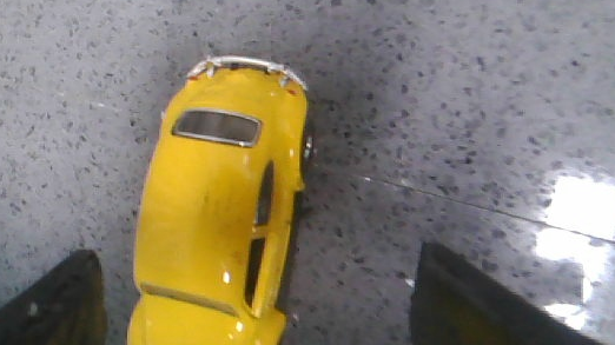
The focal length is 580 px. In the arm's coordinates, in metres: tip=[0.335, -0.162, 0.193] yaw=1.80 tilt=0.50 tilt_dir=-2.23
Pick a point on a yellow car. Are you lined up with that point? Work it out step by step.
Yellow car: pixel (224, 180)
Going straight down, the gripper lands at: (322, 259)
Gap right in the picture ≈ -0.022 m
Gap up in the picture ≈ 0.026 m
Picture right, in the arm's axes = (cos(yaw), sin(yaw)) = (cos(1.80), sin(1.80)) = (-0.227, 0.974)
Picture up, in the arm's axes = (-sin(yaw), cos(yaw)) = (-0.974, -0.227)
Move = gap right × picture right + gap up × picture up = -0.022 × (-0.227, 0.974) + 0.026 × (-0.974, -0.227) = (-0.020, -0.027) m
Goal = tip + move = (0.335, -0.162) + (-0.020, -0.027) = (0.315, -0.189) m
Distance to move = √((-0.020)² + (-0.027)²) = 0.034 m
Lined up (within 0.02 m)? 0.034 ≥ 0.02, so no
